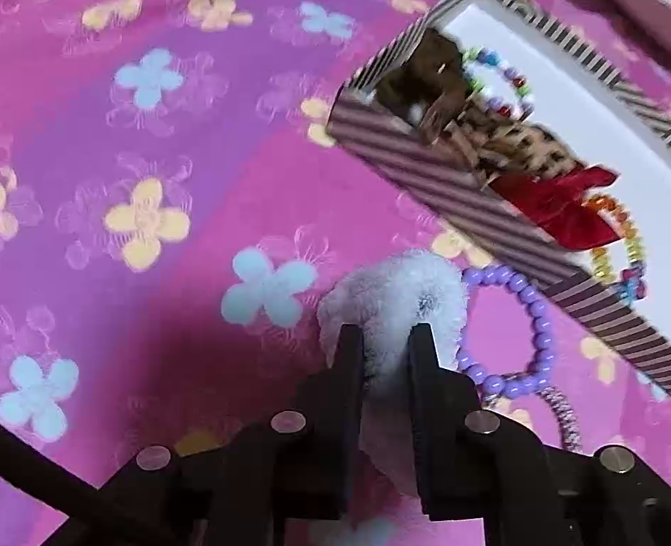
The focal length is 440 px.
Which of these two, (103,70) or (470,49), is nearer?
(103,70)

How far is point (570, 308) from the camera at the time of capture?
8.49 inches

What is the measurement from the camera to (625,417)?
207 millimetres

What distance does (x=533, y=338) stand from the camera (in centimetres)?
21.1

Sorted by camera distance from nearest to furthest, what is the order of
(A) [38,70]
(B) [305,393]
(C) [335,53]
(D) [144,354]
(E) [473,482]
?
1. (E) [473,482]
2. (B) [305,393]
3. (D) [144,354]
4. (A) [38,70]
5. (C) [335,53]

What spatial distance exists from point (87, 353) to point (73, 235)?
0.052 meters

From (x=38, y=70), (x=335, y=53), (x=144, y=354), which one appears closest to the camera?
(x=144, y=354)

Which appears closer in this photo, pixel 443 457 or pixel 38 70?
pixel 443 457

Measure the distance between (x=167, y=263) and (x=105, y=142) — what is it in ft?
0.235

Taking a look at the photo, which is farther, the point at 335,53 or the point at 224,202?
the point at 335,53

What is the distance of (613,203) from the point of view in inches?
10.27

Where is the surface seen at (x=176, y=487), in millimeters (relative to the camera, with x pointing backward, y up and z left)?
(-70, -39, 30)

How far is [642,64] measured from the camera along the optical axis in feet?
1.322

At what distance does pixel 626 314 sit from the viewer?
0.627 feet

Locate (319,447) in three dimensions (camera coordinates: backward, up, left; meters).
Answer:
(-0.079, -0.033, 0.004)

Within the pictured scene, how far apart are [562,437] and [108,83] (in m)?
0.301

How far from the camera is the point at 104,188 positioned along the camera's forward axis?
17.9 centimetres

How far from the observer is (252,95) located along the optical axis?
22.0 cm

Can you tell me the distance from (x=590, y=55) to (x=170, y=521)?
40.0 centimetres

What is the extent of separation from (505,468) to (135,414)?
0.456 feet

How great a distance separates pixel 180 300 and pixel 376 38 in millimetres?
212

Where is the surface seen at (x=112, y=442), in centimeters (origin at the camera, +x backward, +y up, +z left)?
(-14.5, -6.7, 8.7)

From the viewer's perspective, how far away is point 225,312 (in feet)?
0.581
